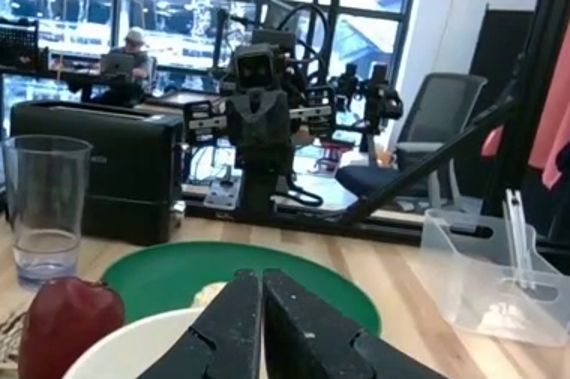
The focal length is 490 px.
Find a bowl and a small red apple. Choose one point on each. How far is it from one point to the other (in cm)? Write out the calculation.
Bowl: at (125, 352), depth ≈ 26.1 cm
Small red apple: at (75, 313), depth ≈ 31.8 cm
Difference in the image plane ≈ 4.4 cm
Depth difference = 31.8 - 26.1 = 5.7 cm
Straight-line distance = sqrt(difference in the image plane^2 + depth difference^2) = sqrt(4.4^2 + 5.7^2) = 7.2 cm
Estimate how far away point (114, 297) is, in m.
0.335
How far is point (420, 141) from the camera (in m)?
2.608
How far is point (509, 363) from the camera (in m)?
0.463
